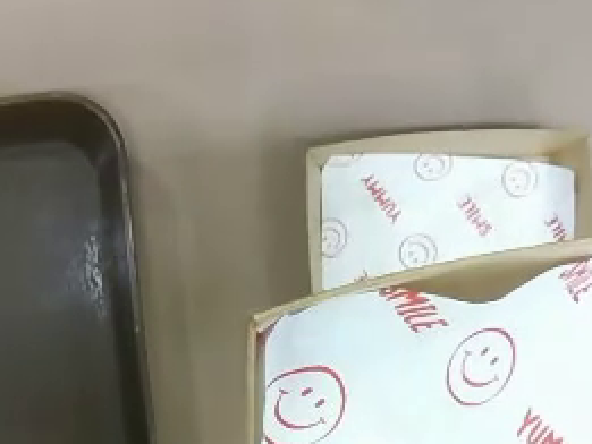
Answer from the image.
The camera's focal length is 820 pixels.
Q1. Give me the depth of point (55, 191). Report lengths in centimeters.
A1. Depth: 37.5 cm.

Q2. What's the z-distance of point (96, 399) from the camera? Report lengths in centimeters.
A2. The camera is 38.1 cm from point (96, 399).

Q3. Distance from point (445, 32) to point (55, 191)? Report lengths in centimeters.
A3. ~19.9 cm

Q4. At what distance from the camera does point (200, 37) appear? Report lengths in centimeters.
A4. 37.8 cm or so.

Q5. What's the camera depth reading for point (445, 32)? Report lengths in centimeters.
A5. Approximately 38.2 cm.

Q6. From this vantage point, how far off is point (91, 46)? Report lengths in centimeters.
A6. It's 37.6 cm away.

